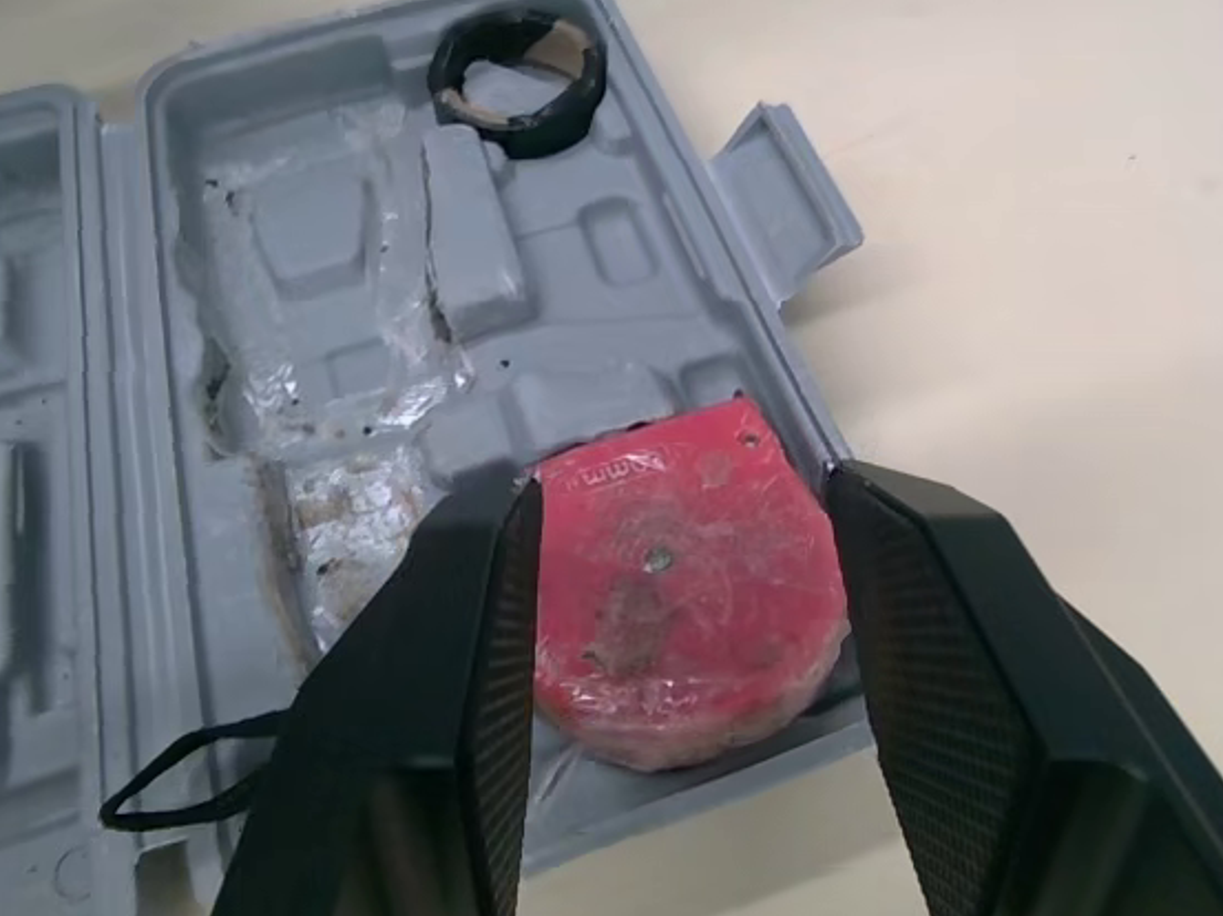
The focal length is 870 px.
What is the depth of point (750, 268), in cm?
19.5
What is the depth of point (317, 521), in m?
0.18
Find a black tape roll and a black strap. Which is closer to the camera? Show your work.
Black tape roll: at (518, 36), depth ~ 23.3 cm
Black strap: at (224, 799), depth ~ 13.6 cm
Comparison: 13.6 < 23.3
Closer to the camera: black strap
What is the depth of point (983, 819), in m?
0.06
